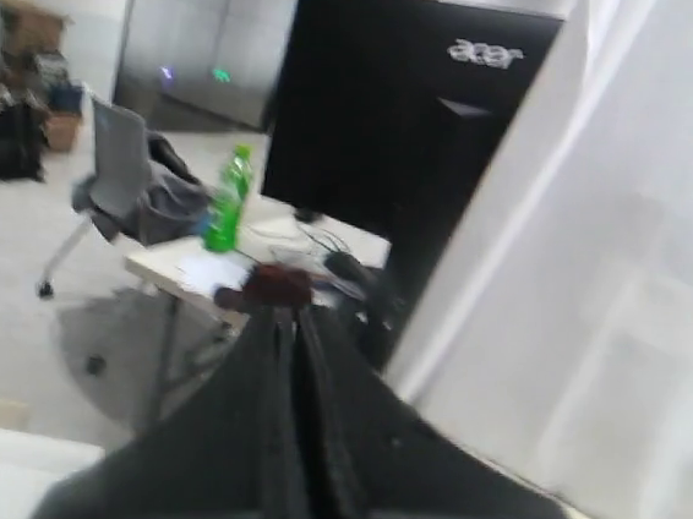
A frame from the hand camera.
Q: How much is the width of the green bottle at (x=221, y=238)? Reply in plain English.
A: Best guess: 0.06 m.
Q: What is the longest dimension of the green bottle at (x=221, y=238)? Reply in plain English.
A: close to 0.22 m
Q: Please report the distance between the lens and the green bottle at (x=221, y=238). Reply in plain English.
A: About 1.20 m.
